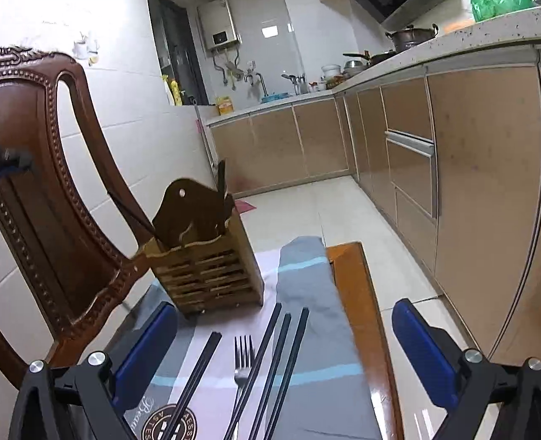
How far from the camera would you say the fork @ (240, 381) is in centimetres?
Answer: about 25 centimetres
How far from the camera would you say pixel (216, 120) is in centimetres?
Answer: about 219 centimetres
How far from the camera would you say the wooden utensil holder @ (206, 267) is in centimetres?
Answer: about 35 centimetres
